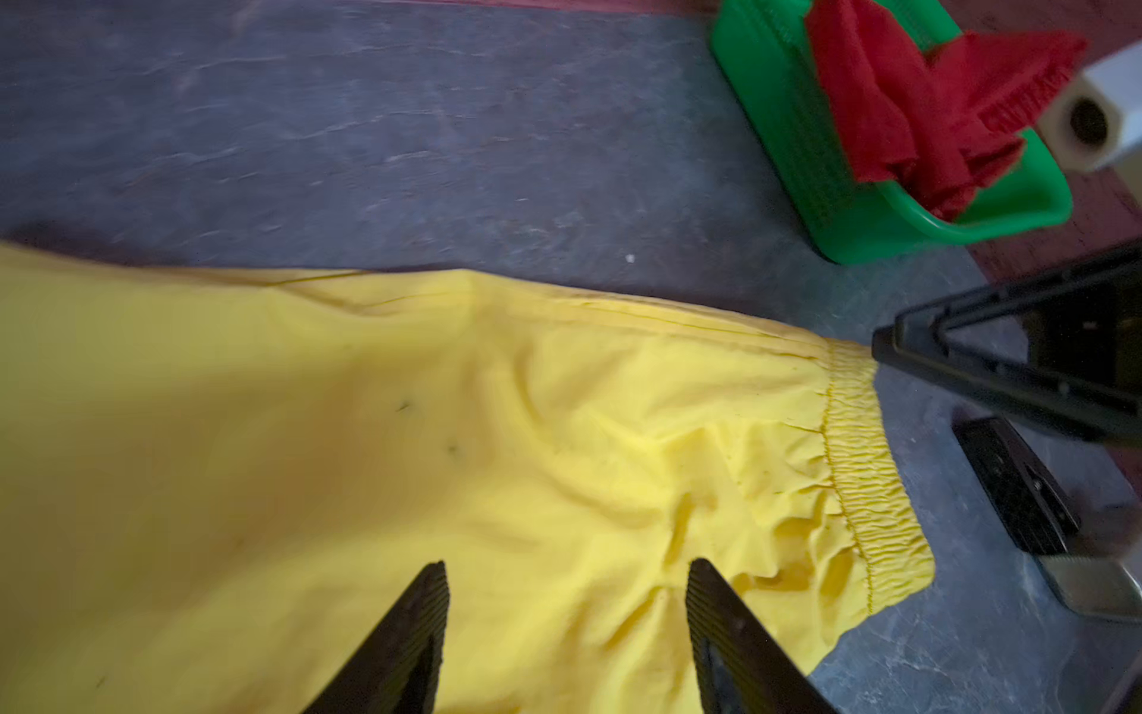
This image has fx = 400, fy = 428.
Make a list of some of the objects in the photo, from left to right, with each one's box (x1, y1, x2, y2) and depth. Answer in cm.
1. green plastic basket: [712, 0, 1072, 264]; 39.4 cm
2. red cloth: [805, 0, 1086, 221]; 27.5 cm
3. black plastic object: [953, 416, 1080, 556]; 32.8 cm

